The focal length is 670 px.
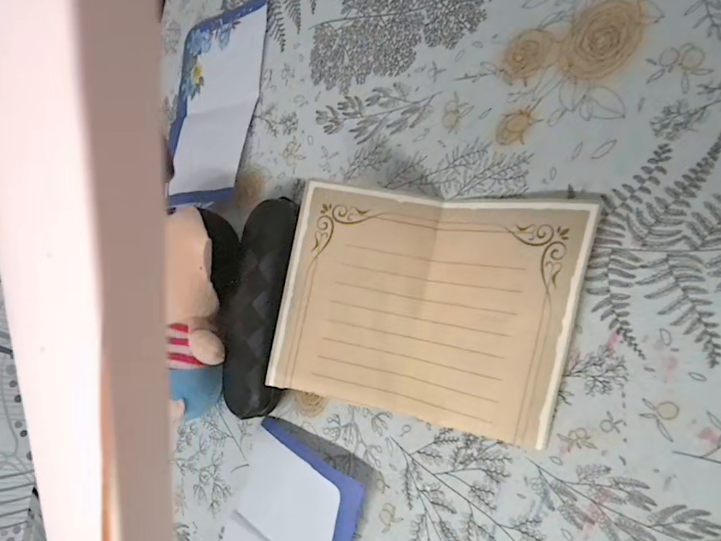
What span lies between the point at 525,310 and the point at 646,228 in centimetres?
6.7

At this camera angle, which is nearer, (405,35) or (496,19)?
(496,19)

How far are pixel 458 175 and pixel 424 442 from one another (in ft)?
0.526

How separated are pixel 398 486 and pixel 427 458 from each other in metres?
0.028

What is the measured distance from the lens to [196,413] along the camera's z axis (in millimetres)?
553

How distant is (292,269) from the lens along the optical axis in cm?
47.7

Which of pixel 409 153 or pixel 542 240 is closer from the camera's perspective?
pixel 542 240

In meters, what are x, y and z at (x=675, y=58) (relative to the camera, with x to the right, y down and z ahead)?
(0.145, -0.093, 0.411)

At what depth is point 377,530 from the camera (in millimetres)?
463

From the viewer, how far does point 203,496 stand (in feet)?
1.899

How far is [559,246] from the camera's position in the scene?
1.378ft

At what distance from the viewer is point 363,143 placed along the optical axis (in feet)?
1.746

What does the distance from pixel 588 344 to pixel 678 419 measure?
55 millimetres

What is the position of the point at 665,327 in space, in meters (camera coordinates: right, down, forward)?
(0.141, 0.030, 0.386)

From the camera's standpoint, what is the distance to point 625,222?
1.342 ft

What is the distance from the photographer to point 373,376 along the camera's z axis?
1.550ft

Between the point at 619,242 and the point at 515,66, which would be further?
the point at 515,66

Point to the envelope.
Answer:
[64,193]
